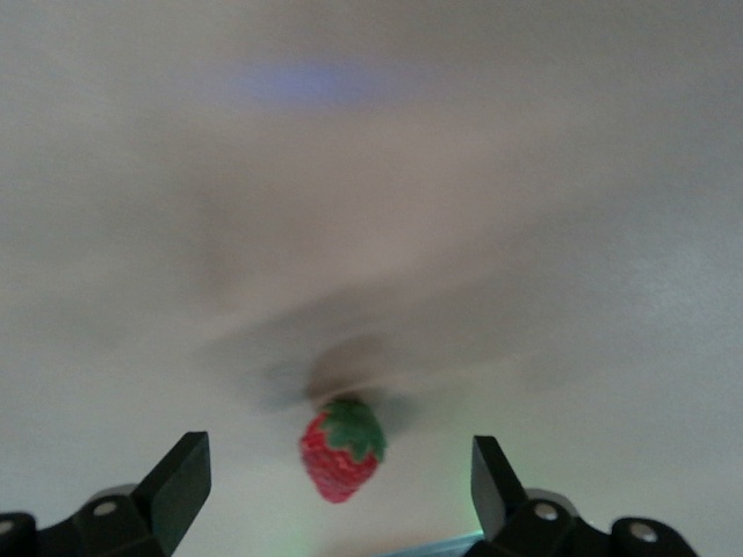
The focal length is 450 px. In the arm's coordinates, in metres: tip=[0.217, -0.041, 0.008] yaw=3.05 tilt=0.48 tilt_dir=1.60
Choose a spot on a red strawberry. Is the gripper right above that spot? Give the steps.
Red strawberry: at (341, 446)
Going straight down, the gripper lands at: (344, 433)
Error right in the picture ≈ -0.001 m
Error up in the picture ≈ -0.003 m
Picture right, in the arm's axes = (cos(yaw), sin(yaw)) = (cos(3.05), sin(3.05)) = (-0.996, 0.091)
Picture up, in the arm's axes = (-sin(yaw), cos(yaw)) = (-0.091, -0.996)
Move = error right × picture right + error up × picture up = -0.001 × (-0.996, 0.091) + (-0.003) × (-0.091, -0.996) = (0.001, 0.003) m
Goal = tip + move = (0.217, -0.041) + (0.001, 0.003) = (0.218, -0.038) m
Length of the move = √(0.001² + 0.003²) = 0.003 m
Lined up (within 0.02 m)? 0.003 < 0.02, so yes
